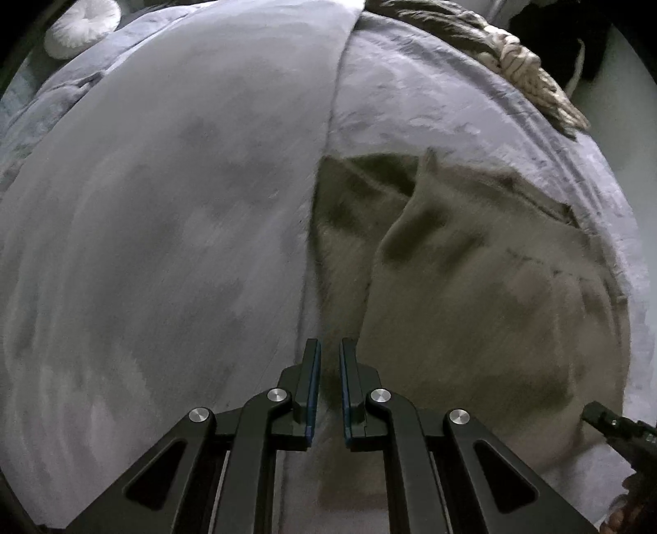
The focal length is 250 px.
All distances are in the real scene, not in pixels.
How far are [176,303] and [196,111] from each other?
0.561 ft

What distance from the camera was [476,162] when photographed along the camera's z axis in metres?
0.214

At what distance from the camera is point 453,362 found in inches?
5.67

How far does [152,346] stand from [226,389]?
5.2 centimetres

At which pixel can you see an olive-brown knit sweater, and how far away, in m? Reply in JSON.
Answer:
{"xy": [472, 308], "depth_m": 0.154}

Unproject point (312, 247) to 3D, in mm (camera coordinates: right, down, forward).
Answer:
(-12, -21, 165)

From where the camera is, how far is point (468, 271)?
0.164m

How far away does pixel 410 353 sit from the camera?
0.146 m

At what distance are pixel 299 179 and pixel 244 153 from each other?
4.8 centimetres

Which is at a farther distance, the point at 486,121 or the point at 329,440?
the point at 486,121

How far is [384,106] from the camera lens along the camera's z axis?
22.4cm

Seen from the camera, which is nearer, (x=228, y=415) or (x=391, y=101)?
(x=228, y=415)

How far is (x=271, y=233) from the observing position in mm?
160

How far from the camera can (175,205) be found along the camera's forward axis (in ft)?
0.475

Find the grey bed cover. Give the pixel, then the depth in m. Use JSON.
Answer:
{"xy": [164, 205], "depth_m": 0.143}

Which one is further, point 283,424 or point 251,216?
point 251,216

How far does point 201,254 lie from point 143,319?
0.185ft

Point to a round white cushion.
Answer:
[82, 24]

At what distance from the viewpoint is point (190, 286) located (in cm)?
13.7

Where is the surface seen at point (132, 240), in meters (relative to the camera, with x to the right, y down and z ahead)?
(-0.134, -0.026, 0.132)
